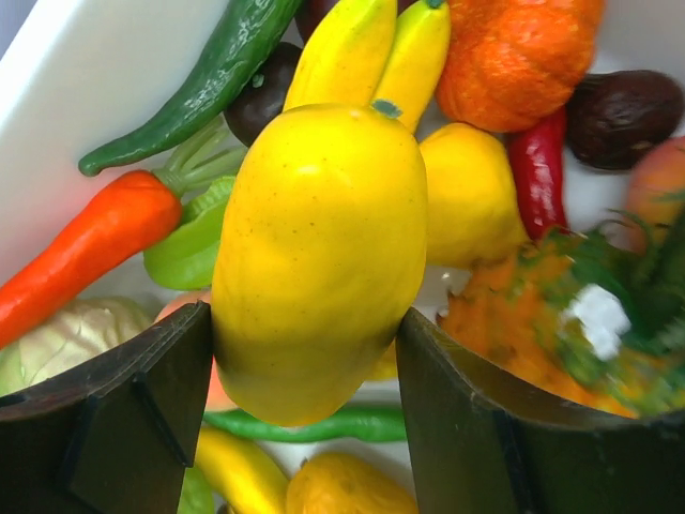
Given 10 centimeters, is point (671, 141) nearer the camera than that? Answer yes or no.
no
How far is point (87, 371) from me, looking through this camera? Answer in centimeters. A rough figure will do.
About 9 centimeters from the camera.
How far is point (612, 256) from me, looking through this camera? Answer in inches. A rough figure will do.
7 inches from the camera.
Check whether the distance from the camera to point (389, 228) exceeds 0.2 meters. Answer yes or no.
no
